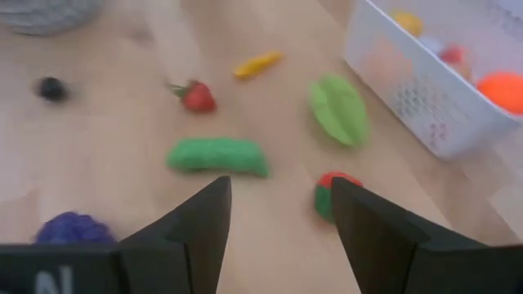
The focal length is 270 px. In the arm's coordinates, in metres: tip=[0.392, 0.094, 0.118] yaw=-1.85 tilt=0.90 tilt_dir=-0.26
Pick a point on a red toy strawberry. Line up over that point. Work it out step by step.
Red toy strawberry: pixel (194, 95)
Spot straight below the gripper: (276, 246)
Offset right in the image ≈ -0.079 m
Offset up in the image ≈ 0.138 m
Image right, in the arm's axes = (cos(yaw), sin(yaw)) = (cos(-1.85), sin(-1.85)) = (-0.276, -0.961)
Image up, in the arm's axes = (-sin(yaw), cos(yaw)) = (0.961, -0.276)
Move = offset right × image right + offset up × image up = -0.079 × (-0.276, -0.961) + 0.138 × (0.961, -0.276) = (0.154, 0.038) m
Target = tip + move = (0.392, 0.094) + (0.154, 0.038) = (0.546, 0.132) m
Distance to move = √(0.154² + 0.038²) = 0.159 m
Lined up before moving (within 0.02 m)? 0.159 ≥ 0.02, so no
